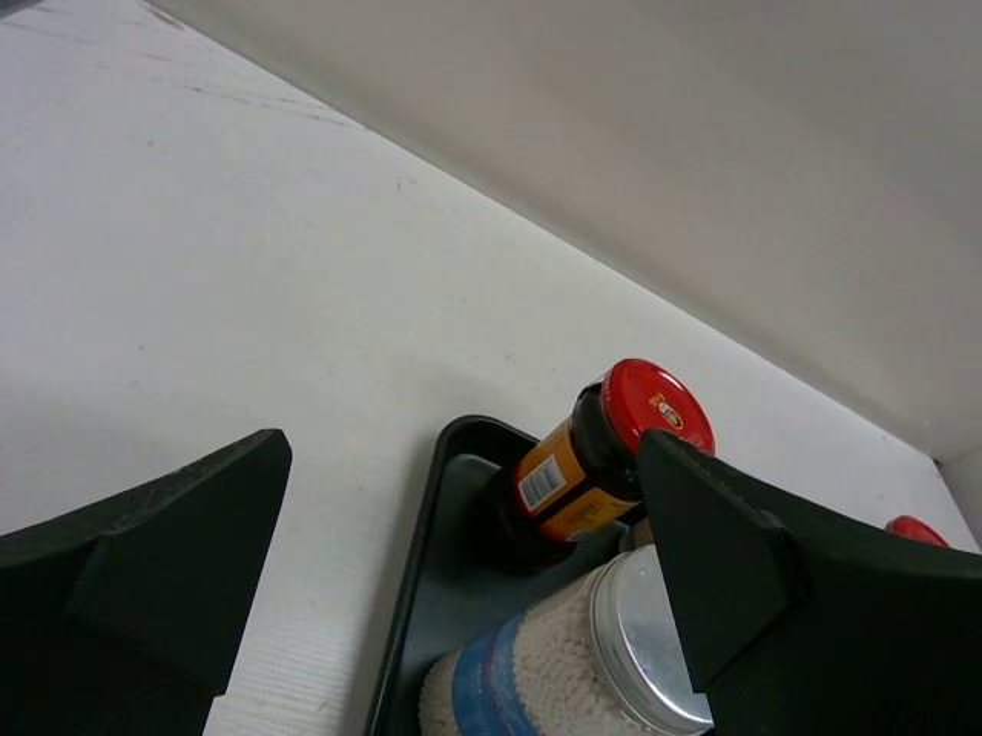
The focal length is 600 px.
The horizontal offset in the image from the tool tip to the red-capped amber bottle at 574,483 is 5.3 cm right.
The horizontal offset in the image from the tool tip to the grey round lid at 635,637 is 5.4 cm right.
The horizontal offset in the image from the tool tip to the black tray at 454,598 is 0.9 cm left.
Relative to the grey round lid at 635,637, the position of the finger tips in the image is higher.
